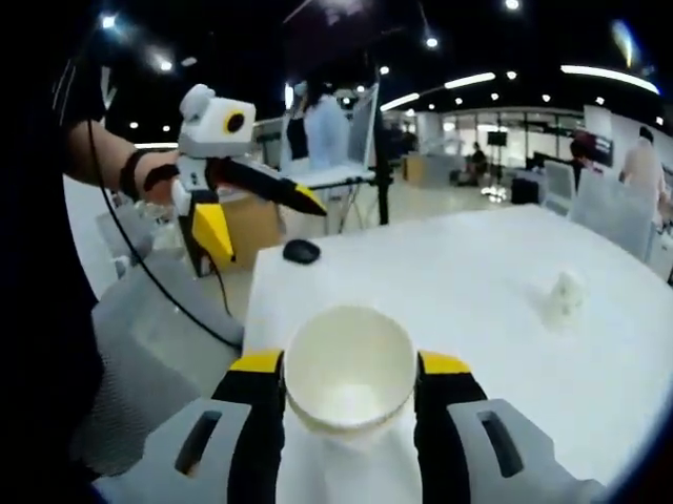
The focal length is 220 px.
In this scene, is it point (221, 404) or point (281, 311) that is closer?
point (221, 404)

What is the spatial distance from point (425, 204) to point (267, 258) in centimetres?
355.6

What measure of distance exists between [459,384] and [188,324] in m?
0.28

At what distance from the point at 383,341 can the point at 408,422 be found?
0.423ft

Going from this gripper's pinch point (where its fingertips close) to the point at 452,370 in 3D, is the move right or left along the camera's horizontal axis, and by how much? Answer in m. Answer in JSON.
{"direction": "right", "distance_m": 0.035}

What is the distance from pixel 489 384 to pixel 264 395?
0.759 ft

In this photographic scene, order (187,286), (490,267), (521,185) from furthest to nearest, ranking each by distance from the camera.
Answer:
(521,185)
(490,267)
(187,286)

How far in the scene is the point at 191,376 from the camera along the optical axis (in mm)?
182

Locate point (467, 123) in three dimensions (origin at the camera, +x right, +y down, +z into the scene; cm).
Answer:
(297.4, -330.4, 425.9)

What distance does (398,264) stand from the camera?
428 millimetres

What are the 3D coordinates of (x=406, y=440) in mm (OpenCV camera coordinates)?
(52, 165, 143)

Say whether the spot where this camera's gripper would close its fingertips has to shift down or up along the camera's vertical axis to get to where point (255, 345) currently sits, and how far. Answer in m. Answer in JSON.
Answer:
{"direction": "down", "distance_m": 0.065}

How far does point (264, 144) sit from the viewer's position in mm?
5128

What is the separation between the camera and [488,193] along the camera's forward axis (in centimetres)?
405.8

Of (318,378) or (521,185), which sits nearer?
(318,378)

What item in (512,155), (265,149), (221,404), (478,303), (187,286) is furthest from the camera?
(265,149)

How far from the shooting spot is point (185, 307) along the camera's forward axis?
223mm

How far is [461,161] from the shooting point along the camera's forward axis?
4.47m

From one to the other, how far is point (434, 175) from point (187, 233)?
4859mm

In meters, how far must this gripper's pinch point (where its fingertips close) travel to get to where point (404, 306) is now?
0.20

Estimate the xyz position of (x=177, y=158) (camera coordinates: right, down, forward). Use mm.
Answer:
(-185, -107, 173)

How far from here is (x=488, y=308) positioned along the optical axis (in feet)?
0.93

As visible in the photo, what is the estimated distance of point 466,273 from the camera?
1.221ft

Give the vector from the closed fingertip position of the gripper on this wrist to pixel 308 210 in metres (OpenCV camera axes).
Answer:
(-0.057, -0.109, 0.129)

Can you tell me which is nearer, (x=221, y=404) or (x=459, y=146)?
(x=221, y=404)

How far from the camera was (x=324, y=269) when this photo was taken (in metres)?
0.43

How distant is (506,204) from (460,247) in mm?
4207
